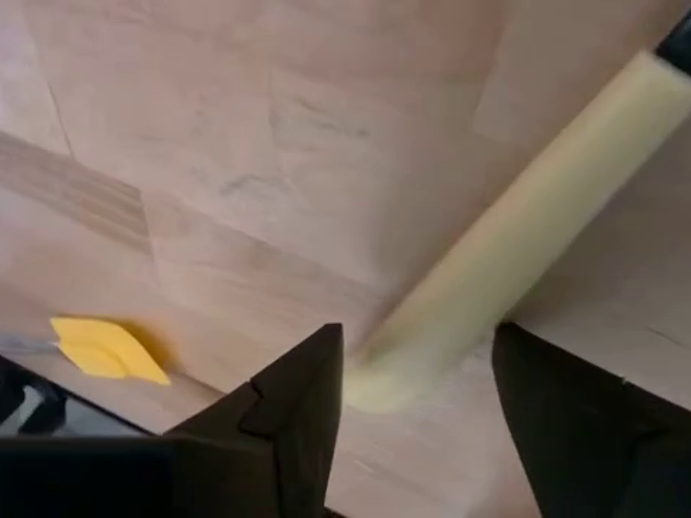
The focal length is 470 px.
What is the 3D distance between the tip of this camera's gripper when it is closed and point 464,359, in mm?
14

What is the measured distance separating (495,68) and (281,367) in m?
0.059

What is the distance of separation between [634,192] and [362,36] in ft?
0.164

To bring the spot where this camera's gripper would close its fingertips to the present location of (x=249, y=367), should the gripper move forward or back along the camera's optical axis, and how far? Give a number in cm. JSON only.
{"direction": "forward", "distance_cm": 5.4}

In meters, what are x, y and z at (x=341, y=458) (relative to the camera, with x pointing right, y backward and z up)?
(-0.001, -0.179, -0.077)

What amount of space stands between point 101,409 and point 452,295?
25.3cm

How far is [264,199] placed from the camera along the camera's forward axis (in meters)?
0.107

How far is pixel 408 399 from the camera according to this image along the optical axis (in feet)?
0.392

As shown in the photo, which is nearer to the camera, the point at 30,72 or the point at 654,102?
the point at 654,102

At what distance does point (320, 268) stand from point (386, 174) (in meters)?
0.034

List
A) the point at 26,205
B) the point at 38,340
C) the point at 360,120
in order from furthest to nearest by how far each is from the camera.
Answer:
the point at 38,340
the point at 26,205
the point at 360,120

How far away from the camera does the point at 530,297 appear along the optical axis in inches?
3.65

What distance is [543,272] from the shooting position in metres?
0.087

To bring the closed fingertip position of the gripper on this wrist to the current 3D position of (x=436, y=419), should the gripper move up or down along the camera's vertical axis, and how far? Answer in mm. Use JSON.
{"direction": "down", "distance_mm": 28}

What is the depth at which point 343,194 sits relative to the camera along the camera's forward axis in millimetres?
96

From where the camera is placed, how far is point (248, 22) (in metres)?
0.081

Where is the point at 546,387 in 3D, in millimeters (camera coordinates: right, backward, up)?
(35, -77, -22)

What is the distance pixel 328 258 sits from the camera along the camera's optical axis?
0.361 feet

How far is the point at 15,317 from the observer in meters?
0.228

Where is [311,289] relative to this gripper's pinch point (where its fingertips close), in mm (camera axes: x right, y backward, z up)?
(-26, -13, 11)

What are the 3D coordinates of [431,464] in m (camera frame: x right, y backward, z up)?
(0.029, -0.152, -0.068)

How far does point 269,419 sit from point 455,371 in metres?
0.068

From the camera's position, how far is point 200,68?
0.302ft

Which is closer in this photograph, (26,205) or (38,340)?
(26,205)

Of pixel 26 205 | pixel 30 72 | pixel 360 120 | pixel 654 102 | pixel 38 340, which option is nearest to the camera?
pixel 654 102

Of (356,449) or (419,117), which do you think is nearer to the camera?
(419,117)

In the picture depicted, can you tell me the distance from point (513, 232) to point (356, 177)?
0.032 metres
